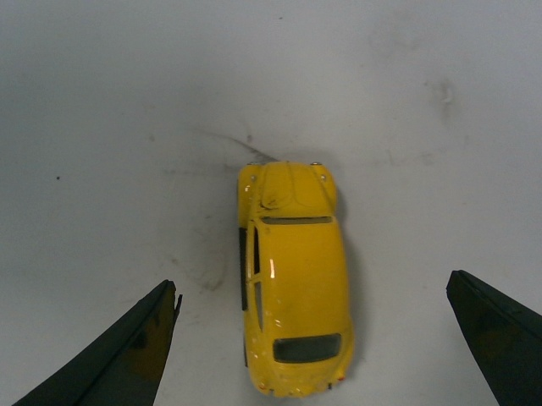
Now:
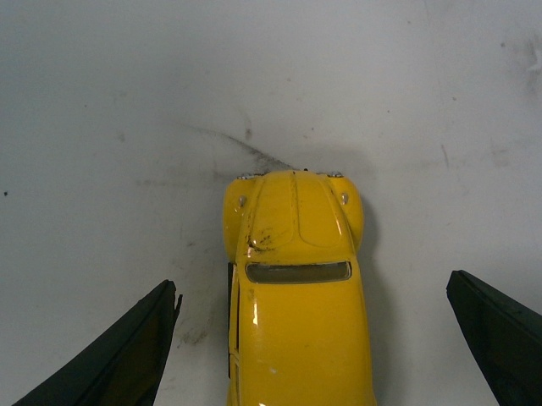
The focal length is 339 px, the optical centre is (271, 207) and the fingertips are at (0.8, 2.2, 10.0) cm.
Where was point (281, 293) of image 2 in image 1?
[286, 233]
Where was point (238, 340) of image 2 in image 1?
[258, 265]
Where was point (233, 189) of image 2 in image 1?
[245, 171]
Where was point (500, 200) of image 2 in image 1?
[428, 188]
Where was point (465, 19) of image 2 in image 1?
[400, 65]
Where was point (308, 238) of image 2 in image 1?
[301, 201]
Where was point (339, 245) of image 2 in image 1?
[322, 206]
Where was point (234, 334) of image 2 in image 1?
[252, 264]
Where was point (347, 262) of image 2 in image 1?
[328, 216]
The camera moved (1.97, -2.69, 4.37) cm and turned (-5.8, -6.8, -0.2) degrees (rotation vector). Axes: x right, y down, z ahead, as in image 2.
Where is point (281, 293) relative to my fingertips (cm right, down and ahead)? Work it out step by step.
Same point in image 1: (286, 233)
Lens distortion: small
With the camera's turn undone = (286, 233) rotated by (5.8, 6.8, 0.2) degrees = (327, 199)
Shift in y = 199 - 293 = -94 px
Pixels from centre = 199 - 207 = -8 px
Depth = (focal length * move down - pixels from centre * move ahead) / shift = (339 * (-2.69) - (-8) * 4.37) / (-94) = (-911.91 - (-34.96)) / (-94) = -876.95 / (-94) = 9.3 cm
Right of the camera = (x - centre x) * depth / focal length = (281 - 271) * 9.3 / 339 = 0.3 cm
Down from the camera = (y - centre y) * depth / focal length = (293 - 207) * 9.3 / 339 = 2.4 cm
Offset = (right, down, depth) - fingertips = (0.3, 2.4, 9.3) - (0.8, 2.2, 10.0) = (-0.5, 0.2, -0.7) cm
Would closing now pinch that exact spot? yes
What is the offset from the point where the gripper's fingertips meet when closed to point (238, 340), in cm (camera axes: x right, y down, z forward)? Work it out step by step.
Same point in image 1: (258, 265)
Lens distortion: small
With the camera's turn undone = (258, 265) rotated by (5.8, 6.8, 0.2) degrees = (298, 230)
Shift in y = 230 - 340 = -110 px
Pixels from centre = 230 - 207 = 23 px
Depth = (focal length * move down - pixels from centre * move ahead) / shift = (339 * (-2.69) - 23 * 4.37) / (-110) = (-911.91 - 100.51) / (-110) = -1012.42 / (-110) = 9.2 cm
Right of the camera = (x - centre x) * depth / focal length = (238 - 271) * 9.2 / 339 = -0.9 cm
Down from the camera = (y - centre y) * depth / focal length = (340 - 207) * 9.2 / 339 = 3.6 cm
Offset = (right, down, depth) - fingertips = (-0.9, 3.6, 9.2) - (0.8, 2.2, 10.0) = (-1.7, 1.4, -0.8) cm
Would closing now pinch that exact spot? yes
